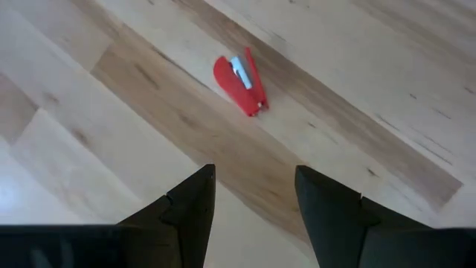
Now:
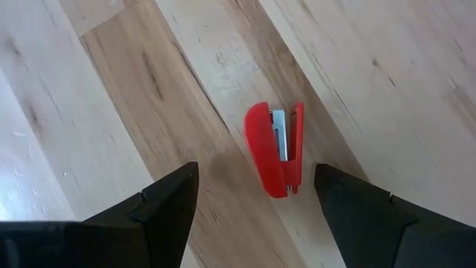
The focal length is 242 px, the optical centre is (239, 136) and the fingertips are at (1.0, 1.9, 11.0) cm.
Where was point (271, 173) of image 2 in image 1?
[244, 99]
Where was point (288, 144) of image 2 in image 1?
[248, 76]
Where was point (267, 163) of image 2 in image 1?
[239, 95]
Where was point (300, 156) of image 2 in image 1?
[259, 80]
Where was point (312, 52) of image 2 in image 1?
[246, 13]
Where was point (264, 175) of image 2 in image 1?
[240, 103]
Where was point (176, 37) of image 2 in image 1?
[152, 44]
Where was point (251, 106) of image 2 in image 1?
[214, 63]
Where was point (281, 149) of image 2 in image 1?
[244, 81]
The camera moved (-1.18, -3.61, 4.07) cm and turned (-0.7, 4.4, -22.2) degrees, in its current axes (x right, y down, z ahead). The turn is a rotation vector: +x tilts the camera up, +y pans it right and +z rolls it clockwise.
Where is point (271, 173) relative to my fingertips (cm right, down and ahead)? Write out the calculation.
In image 1: (244, 99)
Lens distortion: small
Without the rotation = (244, 99) rotated by (0.7, -4.4, 22.2) degrees = (240, 97)
Disparity in y = 97 - 173 = -76 px
Pixels from centre = 97 - 136 = -39 px
Depth = (focal length * move down - pixels from centre * move ahead) / disparity = (242 * (-3.61) - (-39) * 4.07) / (-76) = (-873.62 - (-158.73)) / (-76) = -714.89 / (-76) = 9.4 cm
Right of the camera = (x - centre x) * depth / focal length = (271 - 239) * 9.4 / 242 = 1.2 cm
Down from the camera = (y - centre y) * depth / focal length = (173 - 136) * 9.4 / 242 = 1.4 cm
Offset = (right, down, depth) - fingertips = (1.2, 1.4, 9.4) - (1.0, 1.9, 11.0) = (0.2, -0.5, -1.6) cm
Would the fingertips close on that exact spot? yes
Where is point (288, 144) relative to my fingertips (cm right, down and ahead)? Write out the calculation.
In image 1: (248, 76)
Lens distortion: small
Without the rotation = (248, 76) rotated by (0.7, -4.4, 22.2) degrees = (252, 77)
Disparity in y = 77 - 144 = -67 px
Pixels from centre = 77 - 136 = -59 px
Depth = (focal length * move down - pixels from centre * move ahead) / disparity = (242 * (-3.61) - (-59) * 4.07) / (-67) = (-873.62 - (-240.13)) / (-67) = -633.49 / (-67) = 9.5 cm
Right of the camera = (x - centre x) * depth / focal length = (288 - 239) * 9.5 / 242 = 1.9 cm
Down from the camera = (y - centre y) * depth / focal length = (144 - 136) * 9.5 / 242 = 0.3 cm
Offset = (right, down, depth) - fingertips = (1.9, 0.3, 9.5) - (1.0, 1.9, 11.0) = (0.9, -1.6, -1.5) cm
Would the fingertips close on that exact spot? no
